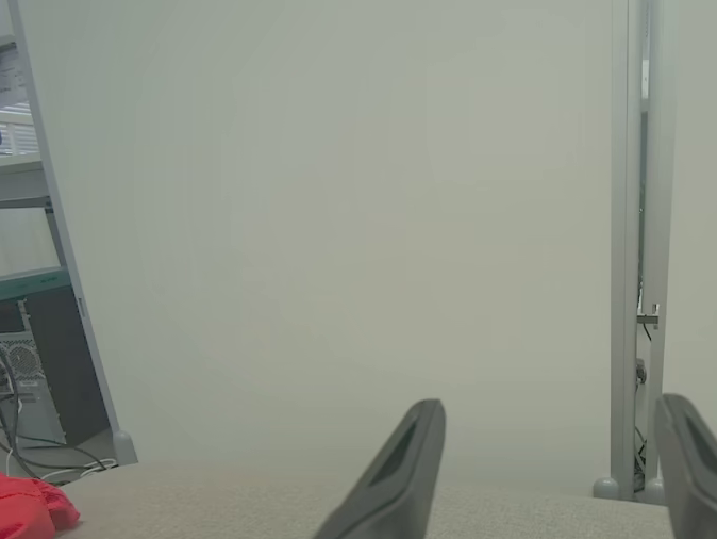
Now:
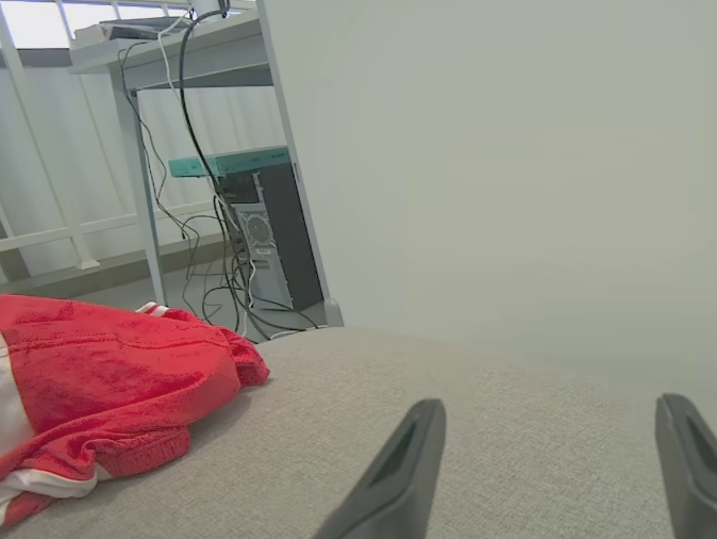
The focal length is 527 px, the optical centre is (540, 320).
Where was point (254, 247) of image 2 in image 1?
[17, 380]
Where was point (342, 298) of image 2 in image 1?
[132, 432]
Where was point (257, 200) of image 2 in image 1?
[23, 329]
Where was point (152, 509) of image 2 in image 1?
out of view
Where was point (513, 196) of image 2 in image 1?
[317, 321]
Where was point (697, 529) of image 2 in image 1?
on the gripper
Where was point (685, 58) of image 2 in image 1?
[452, 214]
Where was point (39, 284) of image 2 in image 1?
out of view
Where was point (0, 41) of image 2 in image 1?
out of view
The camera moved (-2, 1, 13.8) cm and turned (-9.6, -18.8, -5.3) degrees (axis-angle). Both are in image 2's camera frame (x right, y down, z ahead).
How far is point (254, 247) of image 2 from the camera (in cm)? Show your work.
In image 1: (17, 380)
Lens distortion: too large to triangulate
Depth ≈ 141.5 cm
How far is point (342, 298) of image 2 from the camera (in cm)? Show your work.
In image 1: (132, 432)
Lens distortion: too large to triangulate
Depth ≈ 101.6 cm
